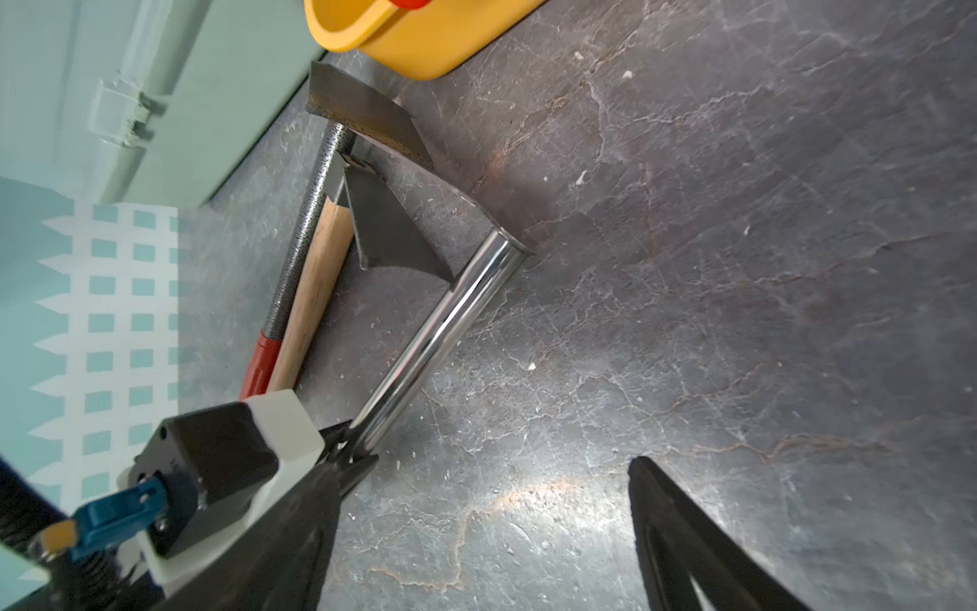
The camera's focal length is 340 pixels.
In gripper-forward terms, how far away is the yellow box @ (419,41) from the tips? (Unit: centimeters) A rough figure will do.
The along-axis distance from the fingertips to the yellow box works out to 16 cm.
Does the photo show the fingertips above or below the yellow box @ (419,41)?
The fingertips appear below the yellow box @ (419,41) in the photo.
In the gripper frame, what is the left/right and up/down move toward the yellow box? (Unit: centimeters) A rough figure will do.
To aim the arm at the yellow box, jog it 3 cm to the left and 12 cm up.
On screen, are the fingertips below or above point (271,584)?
In the image, the fingertips are above point (271,584).
